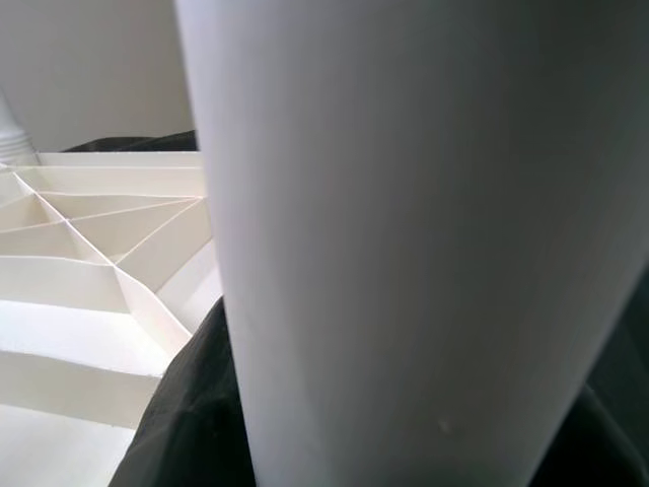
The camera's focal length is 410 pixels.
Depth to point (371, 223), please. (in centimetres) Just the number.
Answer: 4.7
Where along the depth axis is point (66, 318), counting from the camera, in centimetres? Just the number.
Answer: 25.8
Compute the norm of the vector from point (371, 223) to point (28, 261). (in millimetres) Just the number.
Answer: 275
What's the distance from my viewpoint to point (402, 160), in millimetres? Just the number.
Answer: 44
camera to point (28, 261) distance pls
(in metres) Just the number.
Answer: 0.249
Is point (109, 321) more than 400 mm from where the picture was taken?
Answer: no
